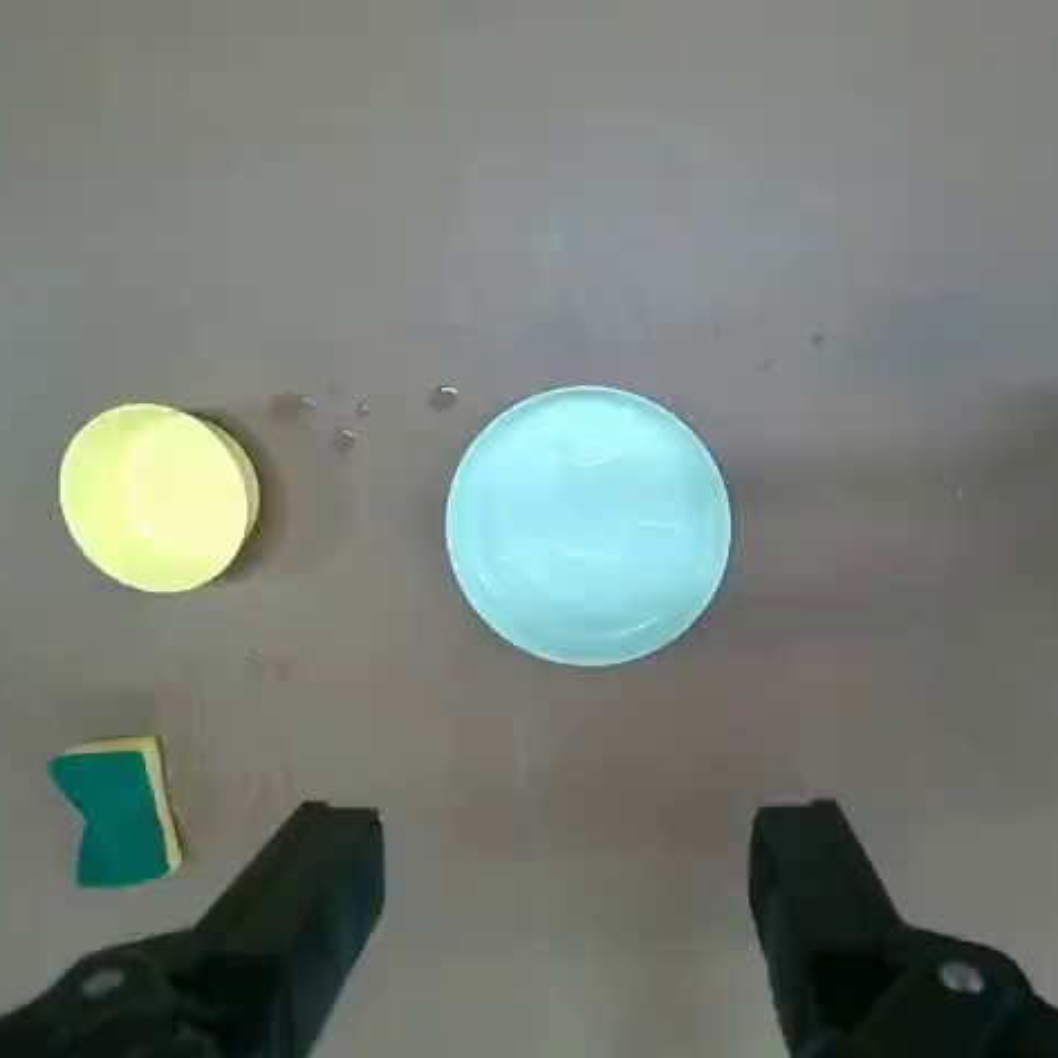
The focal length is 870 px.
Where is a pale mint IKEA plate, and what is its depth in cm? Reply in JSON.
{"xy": [588, 505], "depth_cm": 57.2}
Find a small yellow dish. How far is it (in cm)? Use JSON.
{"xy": [155, 483], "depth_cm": 57.4}
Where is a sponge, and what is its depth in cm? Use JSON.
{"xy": [110, 778], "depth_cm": 60.8}
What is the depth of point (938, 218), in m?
0.529
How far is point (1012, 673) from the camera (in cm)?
59.1
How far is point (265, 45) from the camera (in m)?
0.518
